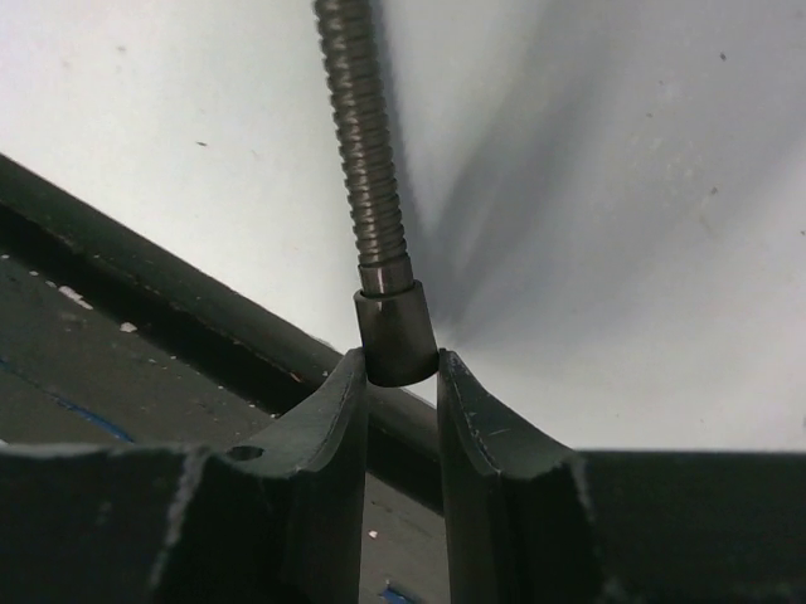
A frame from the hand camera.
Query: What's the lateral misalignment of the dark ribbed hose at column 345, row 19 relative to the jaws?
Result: left 1.4 cm
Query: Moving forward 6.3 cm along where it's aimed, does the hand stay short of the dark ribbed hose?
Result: no
